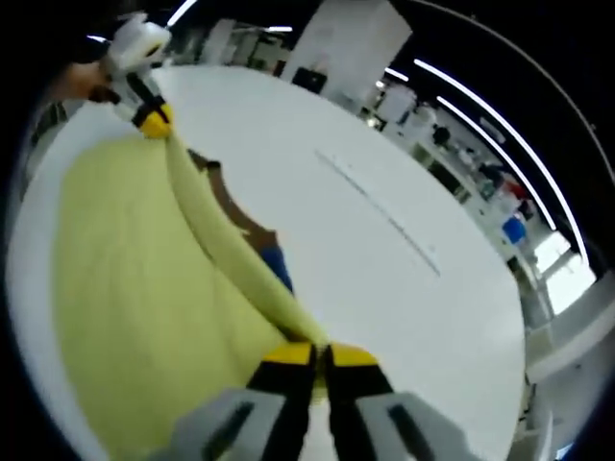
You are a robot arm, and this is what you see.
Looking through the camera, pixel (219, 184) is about 7.2 inches away.
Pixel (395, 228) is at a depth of 11.2 inches.
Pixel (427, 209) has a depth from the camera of 15.9 inches.
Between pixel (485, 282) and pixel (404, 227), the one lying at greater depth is pixel (485, 282).
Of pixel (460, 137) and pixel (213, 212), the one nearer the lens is pixel (213, 212).
